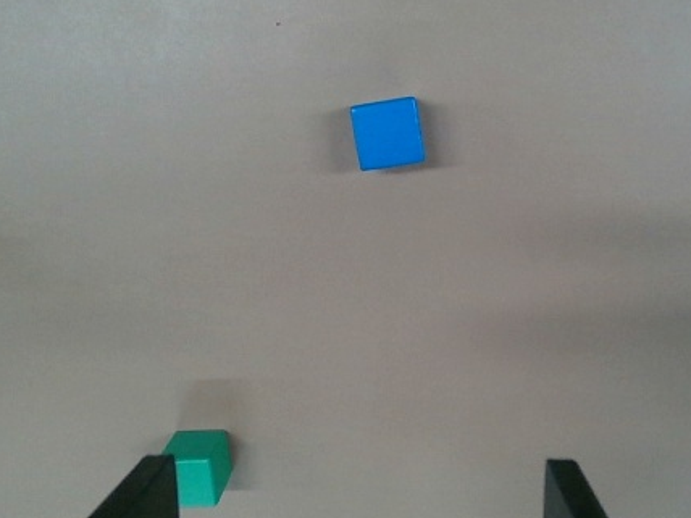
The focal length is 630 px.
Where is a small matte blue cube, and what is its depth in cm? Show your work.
Pixel: (389, 136)
Opposite edges: (383, 102), (394, 167)
Span in pixels = sqrt((394 - 383)^2 + (167 - 102)^2) = 66 px
True span ≈ 4.9 cm
Depth = focal length * true span / span in pixels = 630 * 4.9 / 66 = 46.8 cm
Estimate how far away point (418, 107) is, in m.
0.516
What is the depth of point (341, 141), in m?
0.523
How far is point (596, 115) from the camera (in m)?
0.517
